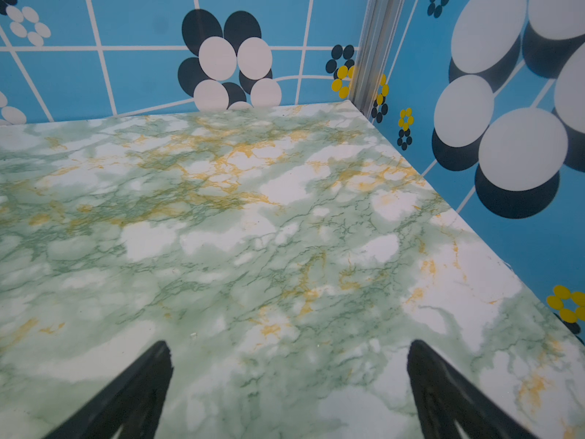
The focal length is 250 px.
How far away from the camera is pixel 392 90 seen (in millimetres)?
412

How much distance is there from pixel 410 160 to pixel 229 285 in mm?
345

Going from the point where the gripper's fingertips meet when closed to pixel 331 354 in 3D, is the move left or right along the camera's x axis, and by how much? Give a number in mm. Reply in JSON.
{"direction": "right", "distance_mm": 31}

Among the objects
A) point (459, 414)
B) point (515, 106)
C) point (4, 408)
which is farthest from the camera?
point (515, 106)

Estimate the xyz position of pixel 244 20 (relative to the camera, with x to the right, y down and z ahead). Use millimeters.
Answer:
(-70, -269, 345)

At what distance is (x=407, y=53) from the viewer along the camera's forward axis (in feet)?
1.22

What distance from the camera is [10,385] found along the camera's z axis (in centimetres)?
13.8

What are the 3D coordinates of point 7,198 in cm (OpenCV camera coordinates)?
(-27.1, -1.9, 22.2)

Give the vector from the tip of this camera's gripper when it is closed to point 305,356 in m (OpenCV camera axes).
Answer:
(0.013, 0.037, 0.070)

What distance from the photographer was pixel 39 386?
139mm

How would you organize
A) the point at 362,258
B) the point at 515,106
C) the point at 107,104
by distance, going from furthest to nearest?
the point at 107,104
the point at 515,106
the point at 362,258

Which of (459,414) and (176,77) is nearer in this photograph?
(459,414)

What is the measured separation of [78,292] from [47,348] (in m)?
0.04

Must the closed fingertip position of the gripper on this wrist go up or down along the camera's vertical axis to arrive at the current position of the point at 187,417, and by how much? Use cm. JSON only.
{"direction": "down", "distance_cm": 5.7}

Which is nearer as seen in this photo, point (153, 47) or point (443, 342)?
point (443, 342)

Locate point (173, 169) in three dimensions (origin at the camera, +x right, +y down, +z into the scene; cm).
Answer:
(-13.5, -5.3, 27.2)

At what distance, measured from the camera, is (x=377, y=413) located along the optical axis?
0.496 feet

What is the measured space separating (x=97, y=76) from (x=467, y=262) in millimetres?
496

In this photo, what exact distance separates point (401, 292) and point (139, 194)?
259mm

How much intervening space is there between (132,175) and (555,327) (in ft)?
1.32

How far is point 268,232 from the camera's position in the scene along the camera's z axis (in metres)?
0.23

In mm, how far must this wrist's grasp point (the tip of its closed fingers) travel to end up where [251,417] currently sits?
77

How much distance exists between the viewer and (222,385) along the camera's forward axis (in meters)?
0.15

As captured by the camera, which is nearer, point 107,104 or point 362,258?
point 362,258

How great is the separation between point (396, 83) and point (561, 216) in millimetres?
273

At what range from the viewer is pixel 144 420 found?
0.282ft

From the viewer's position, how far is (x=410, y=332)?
18.4cm
